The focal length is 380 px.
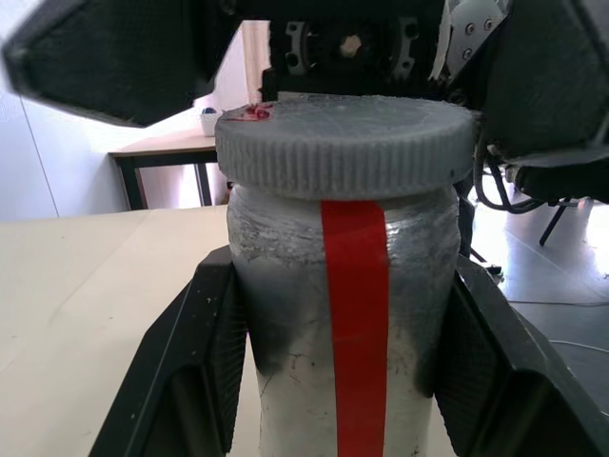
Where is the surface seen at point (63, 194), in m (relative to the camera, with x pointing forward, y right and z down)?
(0.946, -0.617, -0.089)

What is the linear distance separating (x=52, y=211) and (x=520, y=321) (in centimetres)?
107.2

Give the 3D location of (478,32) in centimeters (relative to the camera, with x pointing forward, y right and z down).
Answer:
(19.6, 9.2, -10.4)

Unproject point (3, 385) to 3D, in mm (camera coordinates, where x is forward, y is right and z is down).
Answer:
(287, -235, 122)

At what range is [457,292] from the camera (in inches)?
2.79

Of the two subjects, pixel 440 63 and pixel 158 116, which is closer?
pixel 158 116

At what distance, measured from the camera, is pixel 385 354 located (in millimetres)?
68

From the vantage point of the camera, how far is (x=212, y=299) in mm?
71

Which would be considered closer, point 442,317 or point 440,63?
point 442,317

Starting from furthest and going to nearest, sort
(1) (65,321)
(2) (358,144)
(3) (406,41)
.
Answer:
(1) (65,321) → (3) (406,41) → (2) (358,144)

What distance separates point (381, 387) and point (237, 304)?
33 mm

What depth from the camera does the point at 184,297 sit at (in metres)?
0.072

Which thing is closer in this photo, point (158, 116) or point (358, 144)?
point (358, 144)

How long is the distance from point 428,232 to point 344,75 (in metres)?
0.075

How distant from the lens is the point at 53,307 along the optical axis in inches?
15.47

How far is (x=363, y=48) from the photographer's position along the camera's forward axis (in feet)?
0.374

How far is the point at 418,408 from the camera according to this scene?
0.078 m

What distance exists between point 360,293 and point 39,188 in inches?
40.65

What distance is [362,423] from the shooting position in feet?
0.243

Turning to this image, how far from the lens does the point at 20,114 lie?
2.684 feet

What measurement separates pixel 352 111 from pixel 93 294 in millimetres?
430

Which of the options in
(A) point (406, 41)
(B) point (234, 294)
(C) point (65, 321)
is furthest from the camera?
(C) point (65, 321)
